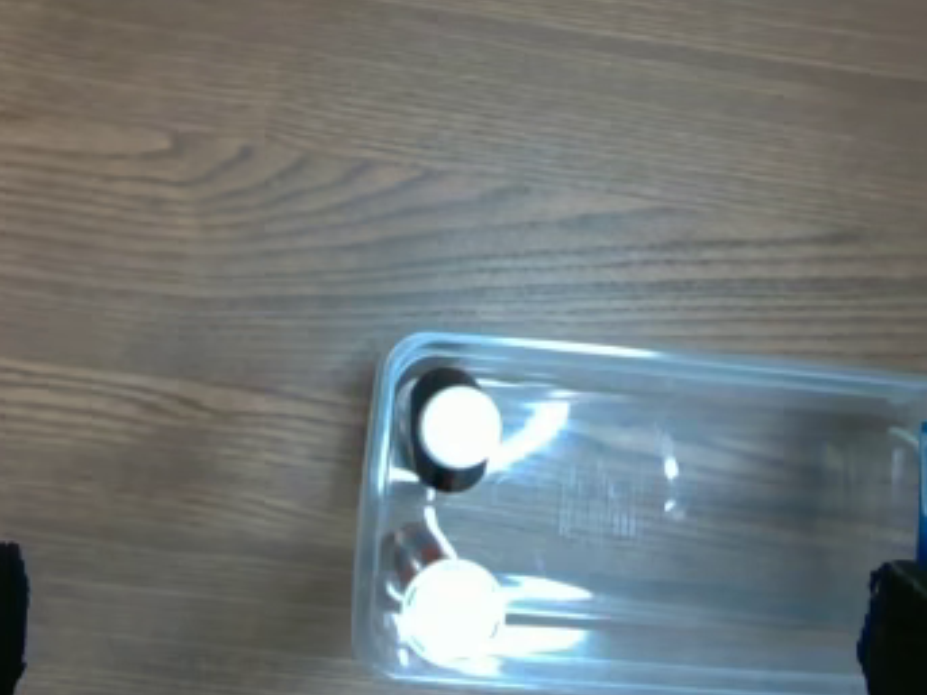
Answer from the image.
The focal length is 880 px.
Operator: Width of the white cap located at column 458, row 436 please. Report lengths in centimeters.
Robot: It measures about 3.0 cm.
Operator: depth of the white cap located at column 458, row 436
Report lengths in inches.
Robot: Depth: 12.7 in.
